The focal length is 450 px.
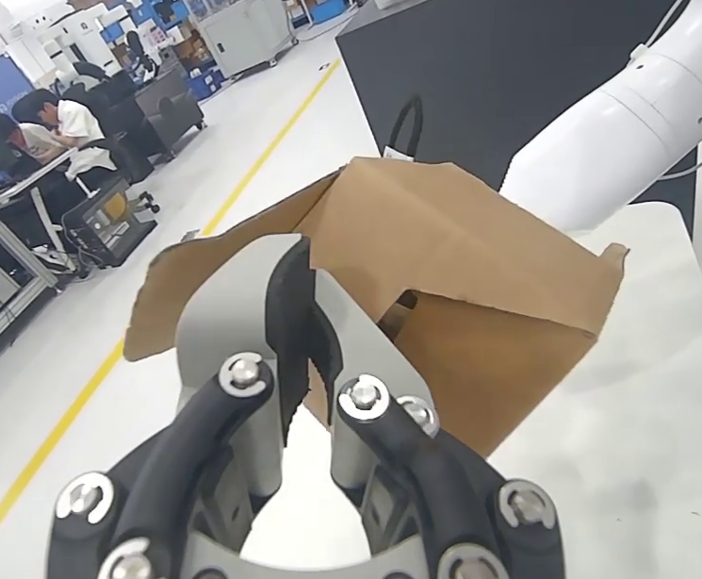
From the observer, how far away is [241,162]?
3385 millimetres

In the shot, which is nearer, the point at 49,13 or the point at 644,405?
the point at 644,405

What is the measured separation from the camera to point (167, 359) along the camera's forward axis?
74.92 inches

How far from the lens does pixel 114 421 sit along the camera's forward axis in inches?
68.07

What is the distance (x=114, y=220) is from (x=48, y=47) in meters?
2.099

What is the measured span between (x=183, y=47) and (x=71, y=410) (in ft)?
16.873

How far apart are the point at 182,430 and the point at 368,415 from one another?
3.4 cm

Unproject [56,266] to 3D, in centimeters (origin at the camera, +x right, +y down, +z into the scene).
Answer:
(-200.8, -15.5, 285.4)

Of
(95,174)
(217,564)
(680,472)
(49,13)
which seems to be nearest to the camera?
(217,564)

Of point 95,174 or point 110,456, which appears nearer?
point 110,456

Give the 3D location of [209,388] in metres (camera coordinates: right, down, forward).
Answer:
(-0.027, 0.019, 0.084)

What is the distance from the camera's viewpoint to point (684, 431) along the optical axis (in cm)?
40.2

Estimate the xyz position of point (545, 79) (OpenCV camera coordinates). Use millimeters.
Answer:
(436, -471, 1031)

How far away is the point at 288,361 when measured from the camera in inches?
4.36

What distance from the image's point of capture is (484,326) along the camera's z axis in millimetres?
134

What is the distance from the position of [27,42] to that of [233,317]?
24.396ft

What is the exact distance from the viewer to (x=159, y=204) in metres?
3.420

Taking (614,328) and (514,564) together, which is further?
(614,328)

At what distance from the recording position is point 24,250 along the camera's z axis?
2685 millimetres

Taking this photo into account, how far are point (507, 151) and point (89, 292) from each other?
2.619 meters

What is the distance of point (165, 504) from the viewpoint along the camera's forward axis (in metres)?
0.065

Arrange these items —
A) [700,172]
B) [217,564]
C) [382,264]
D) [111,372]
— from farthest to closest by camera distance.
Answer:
[111,372] > [700,172] > [382,264] > [217,564]

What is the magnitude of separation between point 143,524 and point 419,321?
0.097m
